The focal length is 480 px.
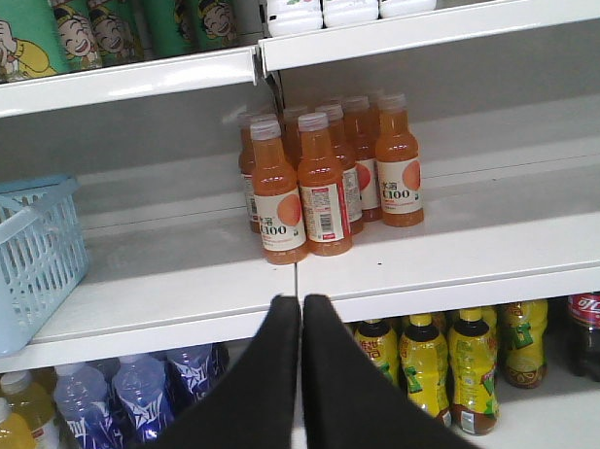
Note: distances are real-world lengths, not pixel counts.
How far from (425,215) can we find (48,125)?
26.04 inches

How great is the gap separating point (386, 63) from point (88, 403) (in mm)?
704

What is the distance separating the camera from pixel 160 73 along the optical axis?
46.7 cm

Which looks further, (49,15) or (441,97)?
(441,97)

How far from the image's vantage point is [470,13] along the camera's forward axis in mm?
450

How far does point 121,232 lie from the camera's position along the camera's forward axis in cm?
89.7

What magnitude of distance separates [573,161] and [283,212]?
0.557 metres

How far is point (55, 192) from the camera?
64.5 centimetres

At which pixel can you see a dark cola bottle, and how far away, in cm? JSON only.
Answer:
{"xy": [591, 332], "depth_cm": 75.1}

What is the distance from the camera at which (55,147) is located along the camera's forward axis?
2.806 feet

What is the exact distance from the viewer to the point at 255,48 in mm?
469

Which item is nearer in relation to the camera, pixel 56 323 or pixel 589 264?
pixel 589 264

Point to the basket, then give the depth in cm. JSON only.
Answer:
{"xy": [26, 259], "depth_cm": 58.2}

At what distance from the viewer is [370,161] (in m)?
0.735

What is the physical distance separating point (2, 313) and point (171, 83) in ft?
1.053

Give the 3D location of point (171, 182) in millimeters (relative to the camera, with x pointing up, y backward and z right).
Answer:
(77, -877, -234)

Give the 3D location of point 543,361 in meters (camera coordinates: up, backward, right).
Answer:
(-0.217, -0.776, 0.385)

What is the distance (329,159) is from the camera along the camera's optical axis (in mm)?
643

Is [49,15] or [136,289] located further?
[136,289]
